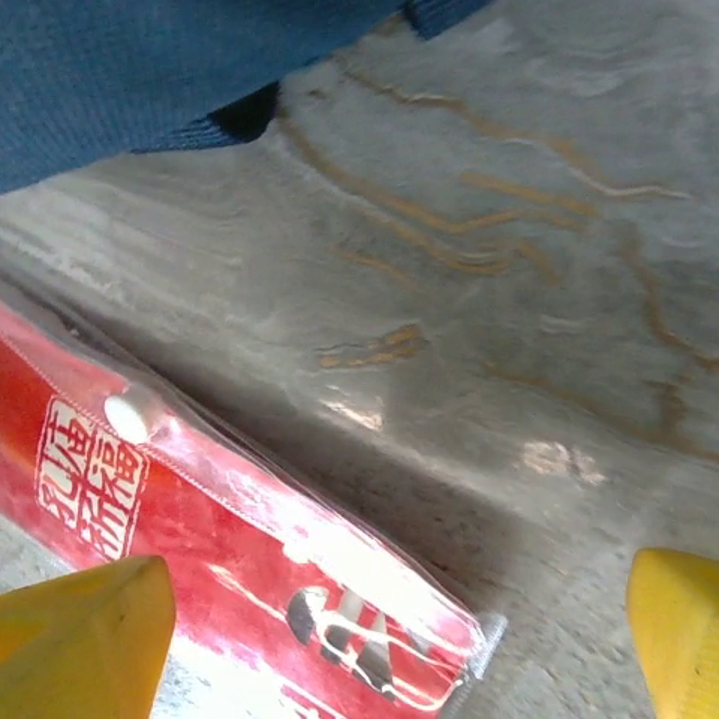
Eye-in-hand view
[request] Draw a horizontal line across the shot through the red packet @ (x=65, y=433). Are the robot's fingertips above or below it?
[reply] below
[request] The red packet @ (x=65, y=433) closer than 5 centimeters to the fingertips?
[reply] no
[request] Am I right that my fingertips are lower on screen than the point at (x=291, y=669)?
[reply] no
